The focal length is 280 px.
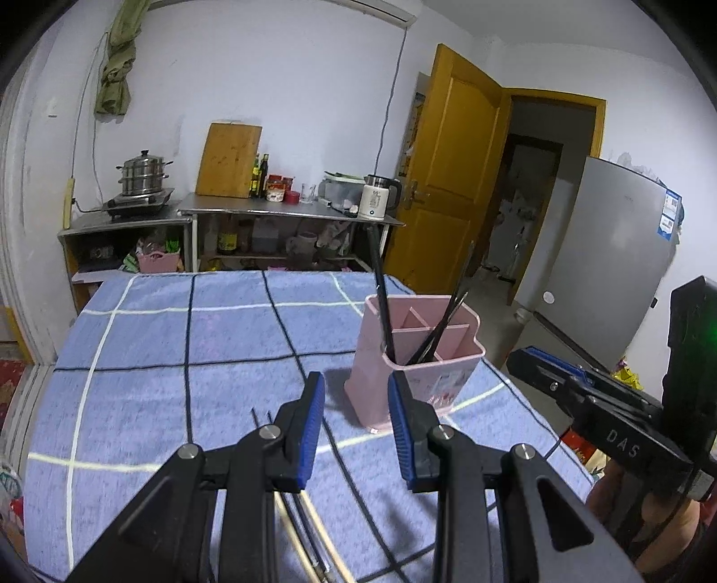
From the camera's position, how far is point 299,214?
1.22 metres

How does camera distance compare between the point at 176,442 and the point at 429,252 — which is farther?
the point at 429,252

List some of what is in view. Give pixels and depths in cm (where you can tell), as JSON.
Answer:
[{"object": "loose chopsticks", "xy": [320, 524], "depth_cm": 20.0}, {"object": "pink holder", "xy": [417, 386]}]

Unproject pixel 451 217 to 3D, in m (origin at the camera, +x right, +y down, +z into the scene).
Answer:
(0.661, -0.625, 1.743)

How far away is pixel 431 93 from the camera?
1197 mm

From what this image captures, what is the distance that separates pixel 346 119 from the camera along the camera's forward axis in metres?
1.44

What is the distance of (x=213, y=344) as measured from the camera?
38.0 centimetres

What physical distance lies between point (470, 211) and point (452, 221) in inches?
7.73

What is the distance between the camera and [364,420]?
0.32 meters

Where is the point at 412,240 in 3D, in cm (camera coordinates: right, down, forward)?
(36.5, -43.4, 169.6)

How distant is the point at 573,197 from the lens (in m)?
1.96

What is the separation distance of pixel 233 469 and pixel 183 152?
170.5cm

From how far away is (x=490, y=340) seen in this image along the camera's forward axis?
6.705 feet

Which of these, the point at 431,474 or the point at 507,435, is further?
the point at 507,435

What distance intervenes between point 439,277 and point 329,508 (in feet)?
6.42

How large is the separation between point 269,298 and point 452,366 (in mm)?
374

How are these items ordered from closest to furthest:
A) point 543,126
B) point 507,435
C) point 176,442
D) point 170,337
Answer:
1. point 176,442
2. point 507,435
3. point 170,337
4. point 543,126

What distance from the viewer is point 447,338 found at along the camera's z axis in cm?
34.3
